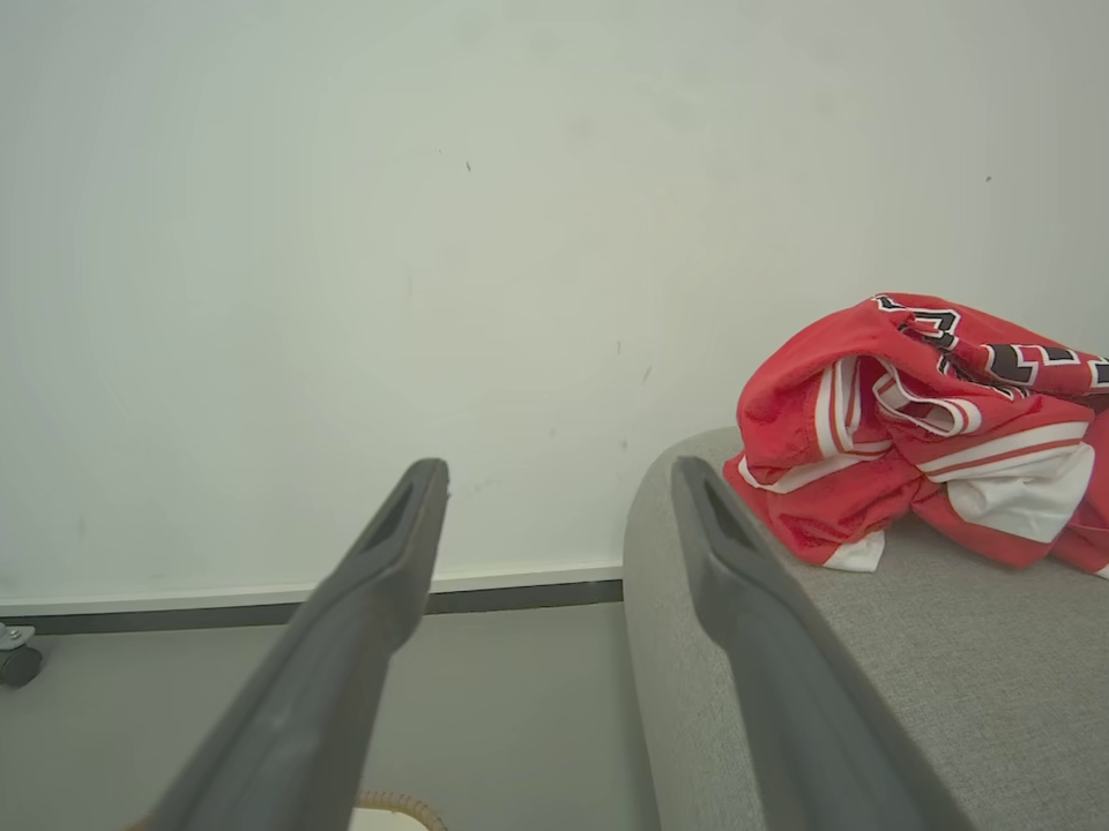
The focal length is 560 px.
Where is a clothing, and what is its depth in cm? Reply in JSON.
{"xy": [949, 433], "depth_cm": 28.6}
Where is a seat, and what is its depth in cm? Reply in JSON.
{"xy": [1052, 691], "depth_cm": 24.8}
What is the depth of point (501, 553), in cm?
77.7
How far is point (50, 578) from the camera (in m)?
0.791
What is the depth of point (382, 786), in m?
0.600
